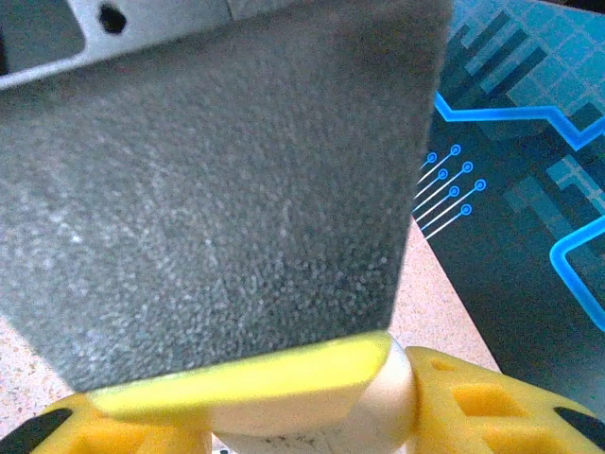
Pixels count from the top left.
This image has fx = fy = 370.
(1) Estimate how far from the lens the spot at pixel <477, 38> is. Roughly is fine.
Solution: It's 579 millimetres away.
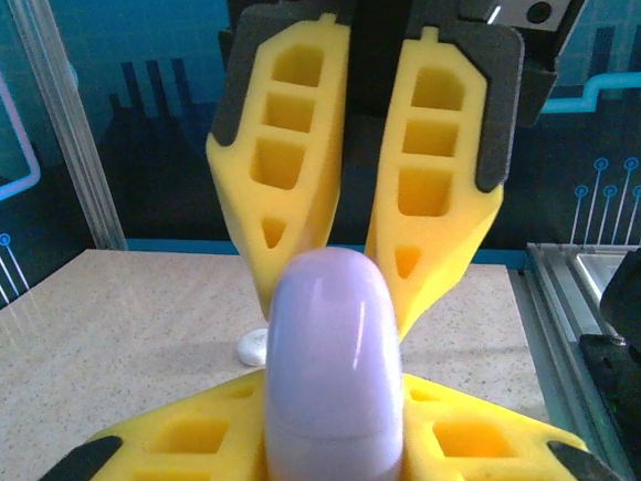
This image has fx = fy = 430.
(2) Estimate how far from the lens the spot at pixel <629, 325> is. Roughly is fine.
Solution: It's 314 millimetres away.
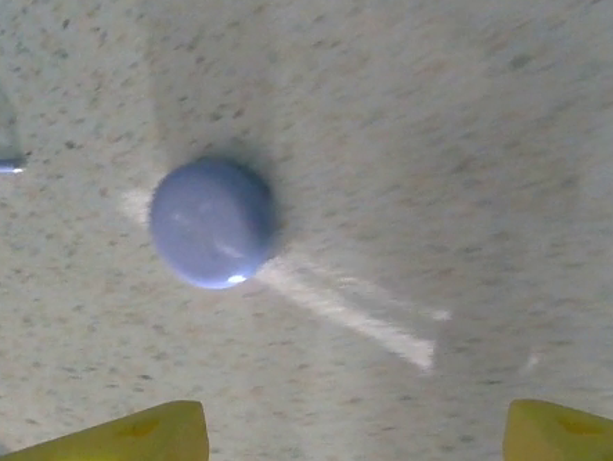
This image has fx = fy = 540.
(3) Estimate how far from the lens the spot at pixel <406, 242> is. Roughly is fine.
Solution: It's 197 millimetres away.
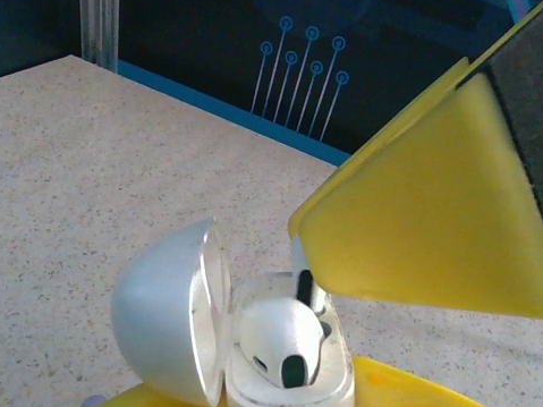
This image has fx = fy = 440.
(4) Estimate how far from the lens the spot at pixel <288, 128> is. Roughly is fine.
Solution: It's 645 millimetres away.
